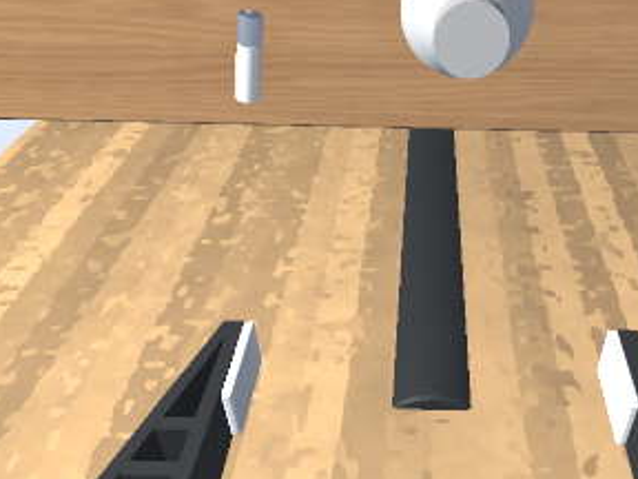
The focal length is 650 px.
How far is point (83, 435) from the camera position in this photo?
54.8 centimetres

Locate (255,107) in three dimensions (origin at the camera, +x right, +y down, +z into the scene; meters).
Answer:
(-0.036, -0.081, 0.425)

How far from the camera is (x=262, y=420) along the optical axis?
1.780 ft

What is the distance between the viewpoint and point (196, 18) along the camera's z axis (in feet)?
1.311

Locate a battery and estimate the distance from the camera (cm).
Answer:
(249, 56), 39.2 cm

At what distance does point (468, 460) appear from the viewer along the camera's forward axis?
0.487m

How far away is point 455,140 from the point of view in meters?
0.943

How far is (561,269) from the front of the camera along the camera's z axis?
2.220 ft

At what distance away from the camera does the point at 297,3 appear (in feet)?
1.263

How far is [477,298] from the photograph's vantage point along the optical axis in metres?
0.648
